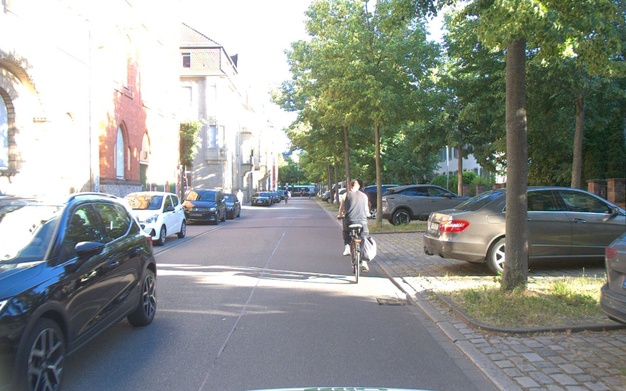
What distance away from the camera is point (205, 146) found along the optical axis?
49.7 m

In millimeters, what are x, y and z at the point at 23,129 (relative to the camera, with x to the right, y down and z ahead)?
(-8231, -1676, 14702)

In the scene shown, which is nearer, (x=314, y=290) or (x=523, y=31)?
(x=523, y=31)

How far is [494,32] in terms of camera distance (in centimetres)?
501

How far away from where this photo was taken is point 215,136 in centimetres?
4964

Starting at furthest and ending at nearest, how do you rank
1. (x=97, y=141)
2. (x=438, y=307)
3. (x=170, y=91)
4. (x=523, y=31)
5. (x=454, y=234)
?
(x=170, y=91) > (x=97, y=141) > (x=454, y=234) > (x=438, y=307) > (x=523, y=31)

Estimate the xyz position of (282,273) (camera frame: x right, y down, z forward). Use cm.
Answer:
(-66, 144, 977)

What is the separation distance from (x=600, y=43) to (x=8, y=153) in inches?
560

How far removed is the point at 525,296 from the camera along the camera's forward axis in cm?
635

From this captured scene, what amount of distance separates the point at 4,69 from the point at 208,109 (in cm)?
3571

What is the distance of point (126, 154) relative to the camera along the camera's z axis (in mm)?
22805

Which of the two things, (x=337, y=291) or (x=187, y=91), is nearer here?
(x=337, y=291)

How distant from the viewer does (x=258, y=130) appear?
7139 centimetres

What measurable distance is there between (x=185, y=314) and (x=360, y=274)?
134 inches

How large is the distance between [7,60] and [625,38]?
13451 mm

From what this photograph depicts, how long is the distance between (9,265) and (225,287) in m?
4.66

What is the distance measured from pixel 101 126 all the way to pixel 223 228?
6.03m

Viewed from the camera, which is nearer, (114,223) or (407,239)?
(114,223)

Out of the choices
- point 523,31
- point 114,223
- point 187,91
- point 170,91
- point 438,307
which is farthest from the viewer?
point 187,91

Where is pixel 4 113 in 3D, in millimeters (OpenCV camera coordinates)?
(-8448, -2033, 14197)

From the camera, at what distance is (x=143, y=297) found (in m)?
6.70

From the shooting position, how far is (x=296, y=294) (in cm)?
789

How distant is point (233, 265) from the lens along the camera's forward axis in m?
10.9
